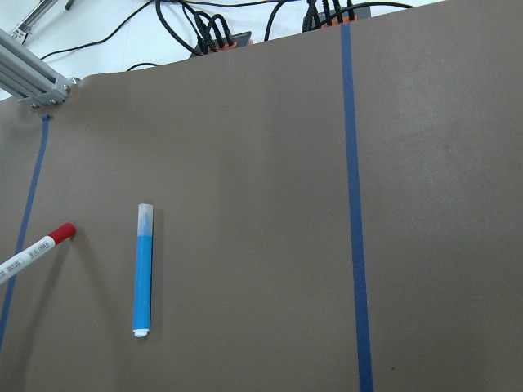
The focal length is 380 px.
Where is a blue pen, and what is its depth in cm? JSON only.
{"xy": [144, 242], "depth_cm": 38.9}
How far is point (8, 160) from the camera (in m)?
0.515
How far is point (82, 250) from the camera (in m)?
0.424
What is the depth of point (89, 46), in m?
0.712
